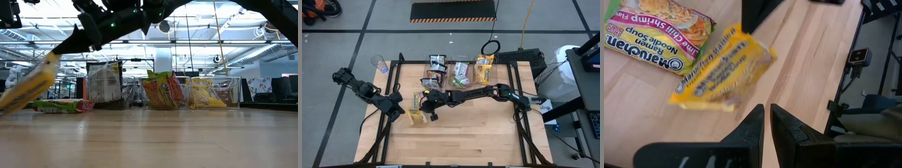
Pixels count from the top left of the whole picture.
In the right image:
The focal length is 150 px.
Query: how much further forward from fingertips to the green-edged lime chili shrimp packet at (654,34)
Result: approximately 12.3 cm
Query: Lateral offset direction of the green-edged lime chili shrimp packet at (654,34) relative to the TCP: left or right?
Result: left
